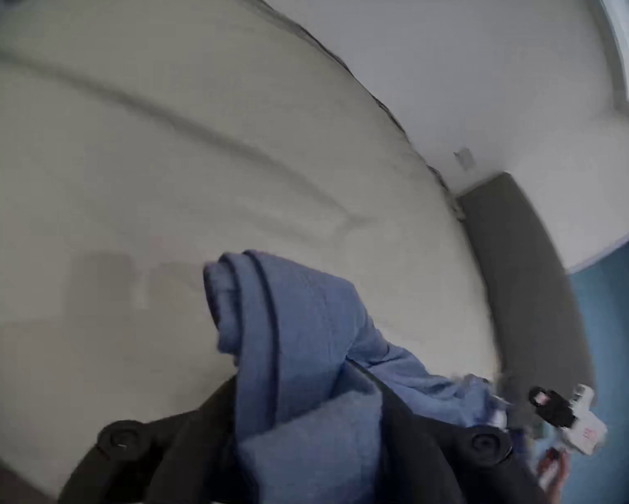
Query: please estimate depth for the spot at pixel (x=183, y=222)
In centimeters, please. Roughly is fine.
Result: 16 cm
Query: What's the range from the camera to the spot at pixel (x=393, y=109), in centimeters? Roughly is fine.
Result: 113 cm
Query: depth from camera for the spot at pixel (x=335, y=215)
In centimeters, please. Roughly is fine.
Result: 31 cm
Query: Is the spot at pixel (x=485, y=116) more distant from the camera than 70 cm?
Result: yes
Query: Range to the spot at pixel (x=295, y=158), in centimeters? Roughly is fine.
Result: 30 cm
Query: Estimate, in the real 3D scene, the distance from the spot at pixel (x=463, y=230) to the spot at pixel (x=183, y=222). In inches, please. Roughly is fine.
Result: 63 in
